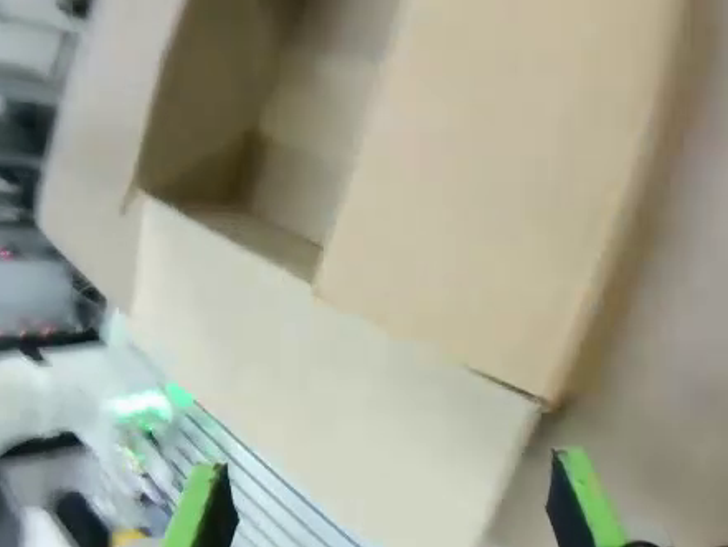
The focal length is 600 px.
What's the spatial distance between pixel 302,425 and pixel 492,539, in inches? Approximately 6.2 in
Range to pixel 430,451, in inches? Approximately 11.9 in
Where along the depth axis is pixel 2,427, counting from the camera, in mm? Approximately 592 mm
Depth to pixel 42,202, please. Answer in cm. Approximately 80.5 cm
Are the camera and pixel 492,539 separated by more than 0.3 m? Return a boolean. True
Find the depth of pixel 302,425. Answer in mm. Approximately 361 mm
